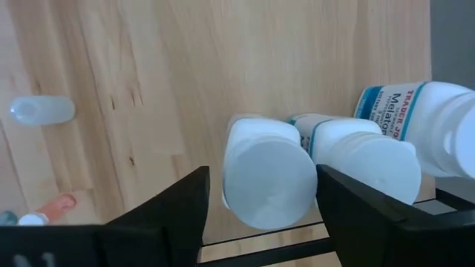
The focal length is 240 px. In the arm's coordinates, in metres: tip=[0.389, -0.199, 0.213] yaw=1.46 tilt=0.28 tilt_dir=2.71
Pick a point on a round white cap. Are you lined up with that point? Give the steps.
Round white cap: at (269, 170)
Going straight down, the gripper lands at: (263, 176)
Error right in the picture: about 0.000 m
Error up in the picture: about 0.006 m
Picture right, in the arm's axes = (cos(yaw), sin(yaw)) = (cos(1.46), sin(1.46)) = (0.111, 0.994)
Picture up, in the arm's axes = (-sin(yaw), cos(yaw)) = (-0.994, 0.111)
Move = error right * picture right + error up * picture up = 0.000 * (0.111, 0.994) + 0.006 * (-0.994, 0.111) = (-0.006, 0.001) m
Goal = tip + move = (0.389, -0.199) + (-0.006, 0.001) = (0.383, -0.198) m
Distance to move = sqrt((-0.006)^2 + 0.001^2) = 0.006 m
Lined up (within 0.02 m)? 0.006 < 0.02, so yes
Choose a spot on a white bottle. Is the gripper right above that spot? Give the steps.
White bottle: at (423, 111)
Going straight down, the gripper lands at: (263, 176)
Error right in the picture: about 0.085 m
Error up in the picture: about 0.030 m
Picture right, in the arm's axes = (cos(yaw), sin(yaw)) = (cos(1.46), sin(1.46)) = (0.111, 0.994)
Picture up, in the arm's axes = (-sin(yaw), cos(yaw)) = (-0.994, 0.111)
Move = error right * picture right + error up * picture up = 0.085 * (0.111, 0.994) + 0.030 * (-0.994, 0.111) = (-0.020, 0.088) m
Goal = tip + move = (0.389, -0.199) + (-0.020, 0.088) = (0.369, -0.111) m
Distance to move = sqrt((-0.020)^2 + 0.088^2) = 0.090 m
Lined up (within 0.02 m)? 0.090 >= 0.02, so no
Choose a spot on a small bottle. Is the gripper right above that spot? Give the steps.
Small bottle: at (37, 110)
Going straight down, the gripper lands at: (263, 176)
Error right in the picture: about -0.206 m
Error up in the picture: about 0.029 m
Picture right, in the arm's axes = (cos(yaw), sin(yaw)) = (cos(1.46), sin(1.46)) = (0.111, 0.994)
Picture up, in the arm's axes = (-sin(yaw), cos(yaw)) = (-0.994, 0.111)
Move = error right * picture right + error up * picture up = -0.206 * (0.111, 0.994) + 0.029 * (-0.994, 0.111) = (-0.052, -0.202) m
Goal = tip + move = (0.389, -0.199) + (-0.052, -0.202) = (0.337, -0.401) m
Distance to move = sqrt((-0.052)^2 + (-0.202)^2) = 0.209 m
Lined up (within 0.02 m)? 0.209 >= 0.02, so no
